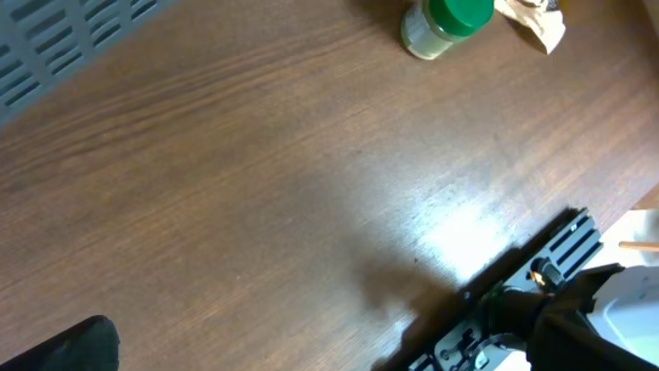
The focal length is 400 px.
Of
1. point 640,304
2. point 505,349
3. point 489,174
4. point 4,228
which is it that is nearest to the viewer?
point 640,304

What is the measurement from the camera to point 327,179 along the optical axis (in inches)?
16.20

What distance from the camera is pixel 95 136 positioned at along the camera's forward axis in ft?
1.12

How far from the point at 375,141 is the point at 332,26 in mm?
135

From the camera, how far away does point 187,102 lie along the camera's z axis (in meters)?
0.37

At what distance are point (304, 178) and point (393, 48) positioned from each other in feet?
0.63

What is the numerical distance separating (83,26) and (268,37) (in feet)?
0.59

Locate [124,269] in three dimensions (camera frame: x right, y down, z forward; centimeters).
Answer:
(-17.4, 7.2, 33.6)

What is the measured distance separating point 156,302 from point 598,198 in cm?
58.0

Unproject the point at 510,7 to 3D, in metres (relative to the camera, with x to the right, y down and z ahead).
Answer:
(0.239, -0.234, 0.521)

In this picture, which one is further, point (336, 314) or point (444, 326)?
point (444, 326)

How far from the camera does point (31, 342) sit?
0.31m

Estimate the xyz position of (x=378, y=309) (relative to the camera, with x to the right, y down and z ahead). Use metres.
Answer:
(0.052, 0.131, 0.411)

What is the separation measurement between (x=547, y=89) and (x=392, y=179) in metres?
0.29

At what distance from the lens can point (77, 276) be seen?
324 millimetres

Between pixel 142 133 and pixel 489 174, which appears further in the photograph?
pixel 489 174

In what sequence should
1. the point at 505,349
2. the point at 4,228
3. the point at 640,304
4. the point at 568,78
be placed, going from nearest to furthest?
the point at 640,304 → the point at 4,228 → the point at 505,349 → the point at 568,78

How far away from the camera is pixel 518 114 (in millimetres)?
517

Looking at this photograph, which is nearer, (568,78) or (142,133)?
(142,133)

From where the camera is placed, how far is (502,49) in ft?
1.72

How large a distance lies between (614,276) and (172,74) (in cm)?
41.9

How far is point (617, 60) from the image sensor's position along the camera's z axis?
60.6 cm

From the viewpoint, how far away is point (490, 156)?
491 millimetres
